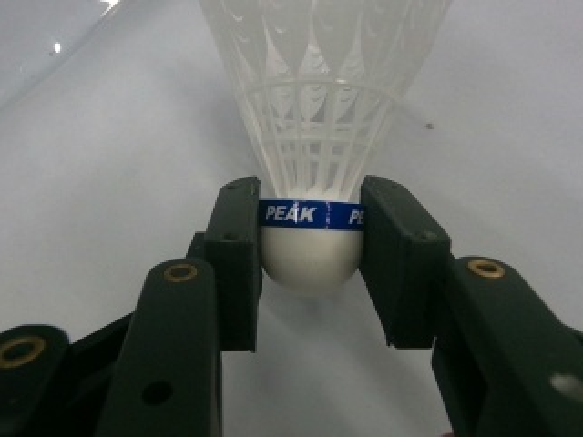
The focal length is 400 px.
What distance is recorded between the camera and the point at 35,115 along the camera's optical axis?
13.9 cm

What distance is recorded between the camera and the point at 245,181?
0.103 metres

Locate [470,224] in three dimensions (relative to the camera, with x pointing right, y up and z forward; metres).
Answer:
(0.055, -0.002, 0.123)

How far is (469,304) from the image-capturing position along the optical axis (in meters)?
0.064

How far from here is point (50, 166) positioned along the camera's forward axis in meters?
0.133

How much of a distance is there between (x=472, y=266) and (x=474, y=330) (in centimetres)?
1.5

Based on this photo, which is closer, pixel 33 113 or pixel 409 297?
pixel 409 297

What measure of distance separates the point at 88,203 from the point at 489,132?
13.4 centimetres

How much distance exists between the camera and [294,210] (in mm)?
82

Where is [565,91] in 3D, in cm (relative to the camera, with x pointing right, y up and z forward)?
(9.2, 4.2, 13.4)

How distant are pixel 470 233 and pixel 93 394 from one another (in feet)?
0.355

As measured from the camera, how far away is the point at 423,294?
76 mm

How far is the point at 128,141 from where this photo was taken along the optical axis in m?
0.135

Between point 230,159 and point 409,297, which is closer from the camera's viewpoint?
point 409,297

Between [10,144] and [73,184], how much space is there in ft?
0.098

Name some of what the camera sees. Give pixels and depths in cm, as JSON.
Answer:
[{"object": "shuttlecock", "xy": [310, 246], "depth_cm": 8.1}]

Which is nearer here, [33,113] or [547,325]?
[547,325]

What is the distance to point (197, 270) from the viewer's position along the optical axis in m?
0.071
